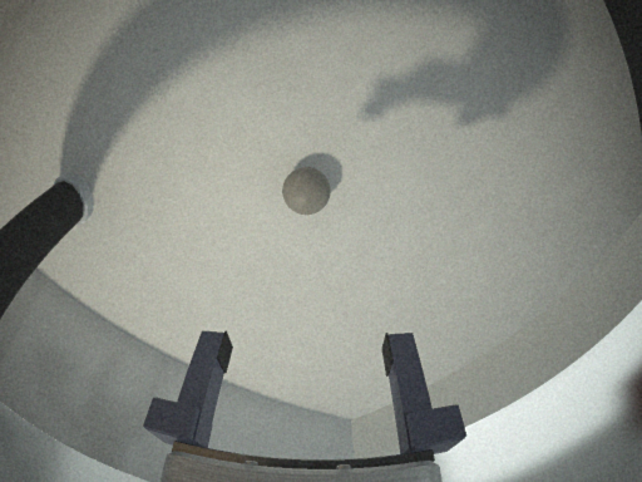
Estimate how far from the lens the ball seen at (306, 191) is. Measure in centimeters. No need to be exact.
Depth: 29 centimeters.
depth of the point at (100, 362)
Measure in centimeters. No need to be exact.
It's about 44 centimeters away.
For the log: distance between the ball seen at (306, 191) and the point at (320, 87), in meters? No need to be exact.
Just about 0.12 meters.
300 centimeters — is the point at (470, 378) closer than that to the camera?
yes
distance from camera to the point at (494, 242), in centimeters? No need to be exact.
The point at (494, 242) sits about 41 centimeters away.
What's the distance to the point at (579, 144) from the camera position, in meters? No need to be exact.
0.30 meters from the camera.
